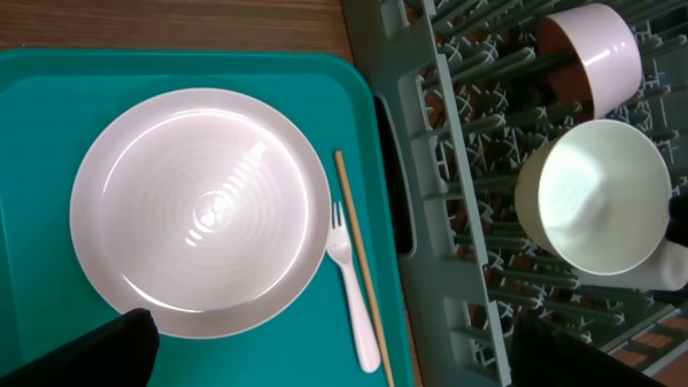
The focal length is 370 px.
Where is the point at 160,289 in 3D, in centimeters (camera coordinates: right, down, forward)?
(-13.5, 7.1, 27.0)

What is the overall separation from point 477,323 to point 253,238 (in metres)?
0.192

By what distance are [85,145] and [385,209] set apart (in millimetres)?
243

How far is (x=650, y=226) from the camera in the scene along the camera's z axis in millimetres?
294

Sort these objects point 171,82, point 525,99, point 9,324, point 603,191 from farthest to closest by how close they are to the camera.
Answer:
point 525,99 → point 603,191 → point 171,82 → point 9,324

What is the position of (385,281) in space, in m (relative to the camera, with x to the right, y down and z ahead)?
(0.038, 0.082, 0.347)

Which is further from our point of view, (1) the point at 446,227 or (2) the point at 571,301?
(2) the point at 571,301

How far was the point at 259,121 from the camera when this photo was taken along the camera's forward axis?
0.303 m

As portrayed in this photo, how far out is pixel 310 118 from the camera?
0.335 m

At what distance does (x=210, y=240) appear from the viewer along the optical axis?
28.8 centimetres

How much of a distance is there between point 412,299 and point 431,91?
19.0 centimetres

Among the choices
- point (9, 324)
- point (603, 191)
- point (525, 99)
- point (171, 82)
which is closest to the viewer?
point (9, 324)

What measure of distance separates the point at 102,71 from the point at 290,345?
0.846ft

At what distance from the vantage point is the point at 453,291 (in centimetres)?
30.6

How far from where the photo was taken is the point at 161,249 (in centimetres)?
27.2

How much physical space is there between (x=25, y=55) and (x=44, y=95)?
26 mm

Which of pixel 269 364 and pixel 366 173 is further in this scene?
pixel 366 173

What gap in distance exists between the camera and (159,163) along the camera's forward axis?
10.81 inches

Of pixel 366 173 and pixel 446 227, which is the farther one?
pixel 366 173

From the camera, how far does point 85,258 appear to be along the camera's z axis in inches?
9.51

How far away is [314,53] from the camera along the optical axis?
1.073 ft

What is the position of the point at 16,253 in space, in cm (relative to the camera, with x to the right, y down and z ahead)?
(-21.8, 4.0, 24.0)

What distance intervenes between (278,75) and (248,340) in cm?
22.5
